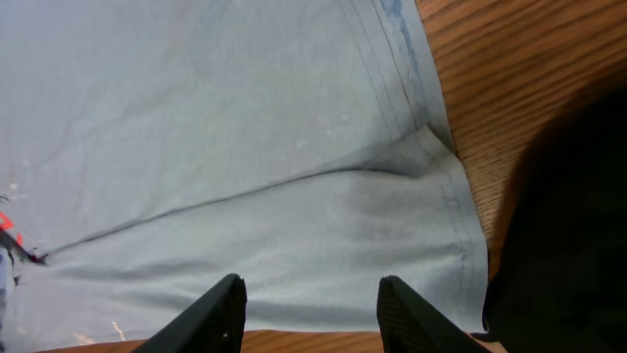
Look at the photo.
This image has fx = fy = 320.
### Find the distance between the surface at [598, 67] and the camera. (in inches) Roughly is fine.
~6 inches

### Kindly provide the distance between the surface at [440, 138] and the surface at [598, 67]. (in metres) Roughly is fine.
~0.08 metres

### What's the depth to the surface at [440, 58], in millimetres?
~168 millimetres

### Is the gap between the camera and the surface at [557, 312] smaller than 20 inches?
Yes

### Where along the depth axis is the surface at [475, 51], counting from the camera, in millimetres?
~162 millimetres

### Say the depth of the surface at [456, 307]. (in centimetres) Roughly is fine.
~23 centimetres

